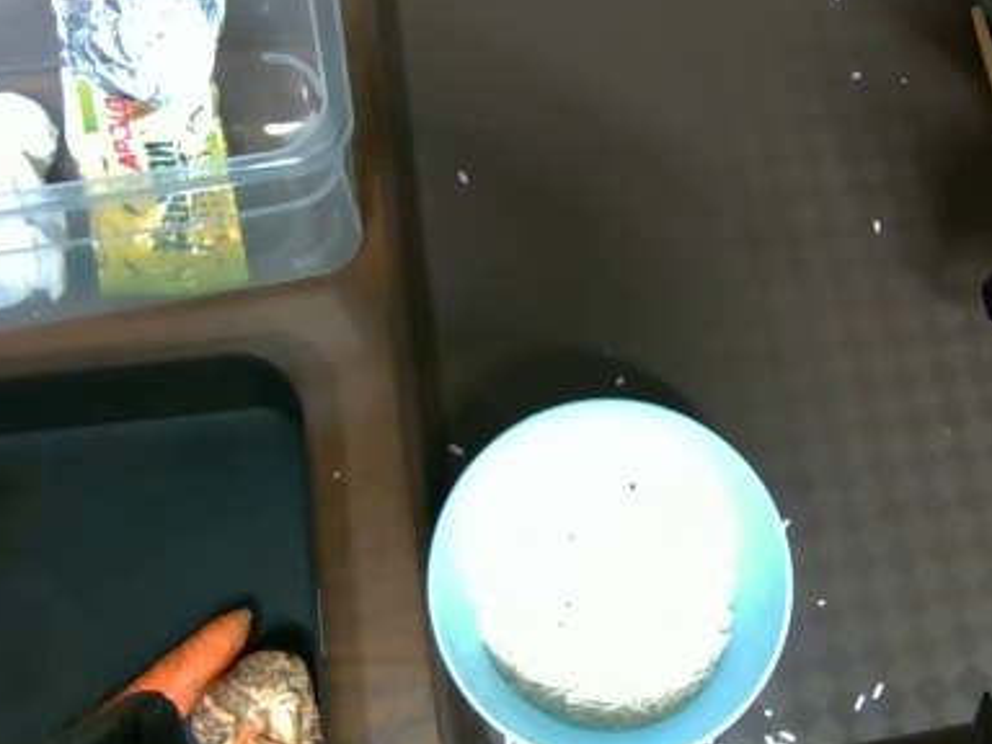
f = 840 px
Query: Please indicate whether the gripper jaws are to the right or left of the carrot at (179, 665) in the image.
Result: right
Query: Need to move the gripper away from the snack wrapper at (143, 99) — which way sideways should it go?
Result: right
Query: Moving the white bowl at (610, 577) toward the snack wrapper at (143, 99): is that a move to the left or to the right in this view?
Result: left
Query: Tell me whether the snack wrapper at (143, 99) needs to go down or up in the image to reach the carrot at (179, 665).
Result: down
Query: Which vertical direction in the frame gets the snack wrapper at (143, 99) over to the white bowl at (610, 577)?
Result: down
Query: So if the arm pushes the gripper 4 inches forward, do the fingertips end up past the white bowl at (610, 577) or not? True or false?
Result: False.
